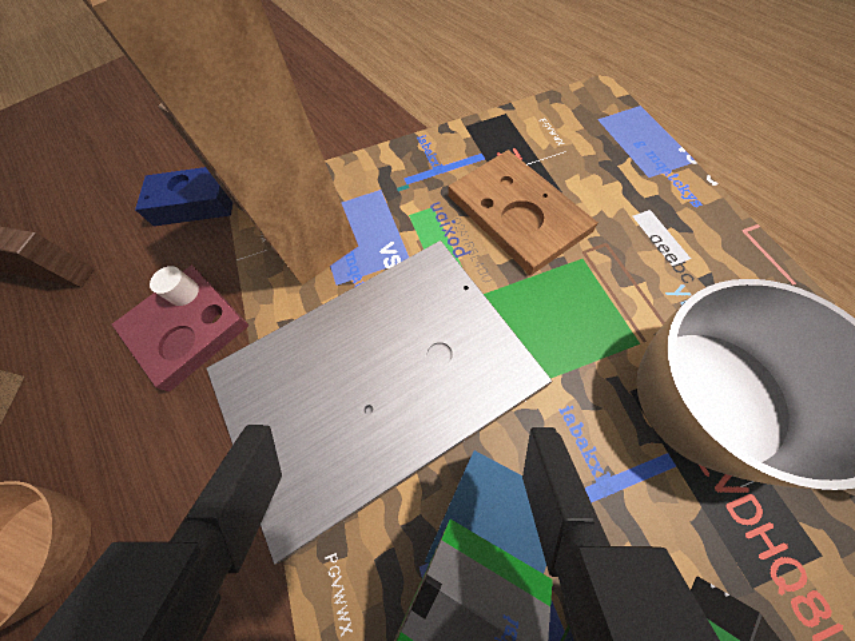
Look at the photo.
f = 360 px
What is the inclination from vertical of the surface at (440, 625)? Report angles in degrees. 45
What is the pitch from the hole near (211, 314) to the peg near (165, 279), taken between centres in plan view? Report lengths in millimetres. 35
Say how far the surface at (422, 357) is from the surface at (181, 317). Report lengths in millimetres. 193
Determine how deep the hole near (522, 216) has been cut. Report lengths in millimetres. 8
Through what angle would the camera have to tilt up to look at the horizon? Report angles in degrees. 65
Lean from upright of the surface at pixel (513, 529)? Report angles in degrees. 90
